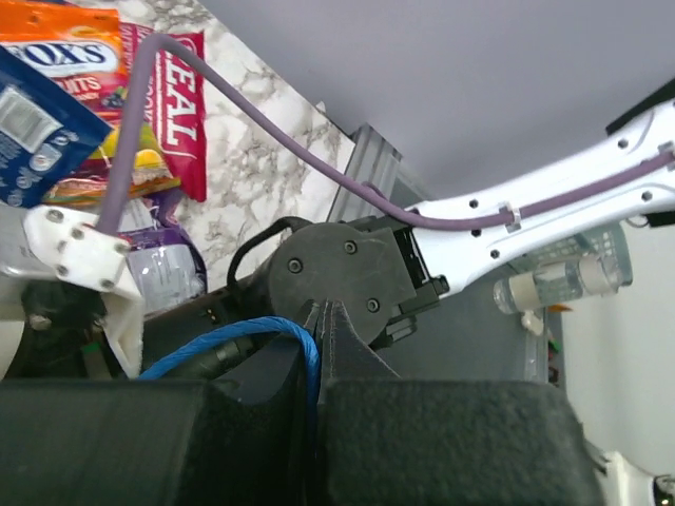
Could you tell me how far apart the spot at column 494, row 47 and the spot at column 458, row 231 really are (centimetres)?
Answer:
40.7 centimetres
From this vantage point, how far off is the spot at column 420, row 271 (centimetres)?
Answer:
25.5 centimetres
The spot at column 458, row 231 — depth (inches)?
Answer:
9.8 inches
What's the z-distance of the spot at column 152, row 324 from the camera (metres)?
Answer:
0.220 metres
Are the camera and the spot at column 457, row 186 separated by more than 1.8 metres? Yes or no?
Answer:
no
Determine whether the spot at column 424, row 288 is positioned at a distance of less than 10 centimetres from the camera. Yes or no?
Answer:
no
